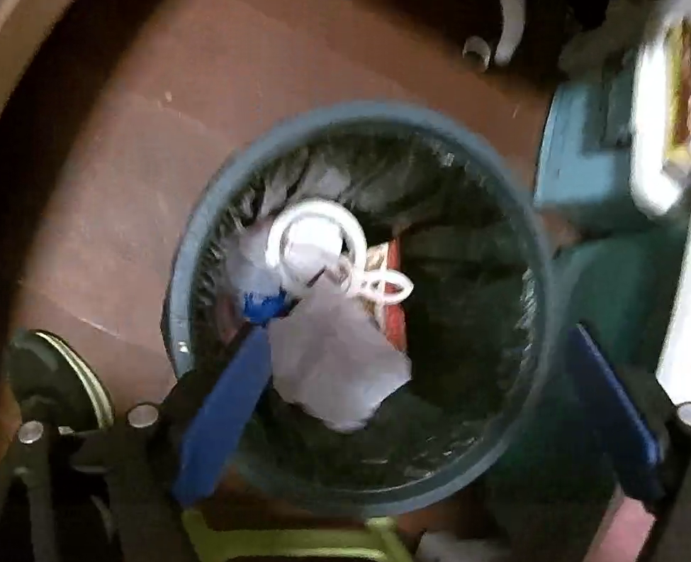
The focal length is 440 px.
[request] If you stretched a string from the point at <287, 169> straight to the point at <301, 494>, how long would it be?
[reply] 8.4 inches
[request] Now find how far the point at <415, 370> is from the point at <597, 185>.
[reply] 15.0 inches
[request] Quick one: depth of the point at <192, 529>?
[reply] 18.6 inches
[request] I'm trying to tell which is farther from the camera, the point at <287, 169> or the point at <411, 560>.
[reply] the point at <411, 560>
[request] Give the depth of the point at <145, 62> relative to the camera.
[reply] 18.4 inches
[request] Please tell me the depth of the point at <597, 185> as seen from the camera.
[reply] 21.3 inches
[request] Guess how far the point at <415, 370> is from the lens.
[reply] 16.8 inches
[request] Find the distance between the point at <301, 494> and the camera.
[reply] 9.9 inches
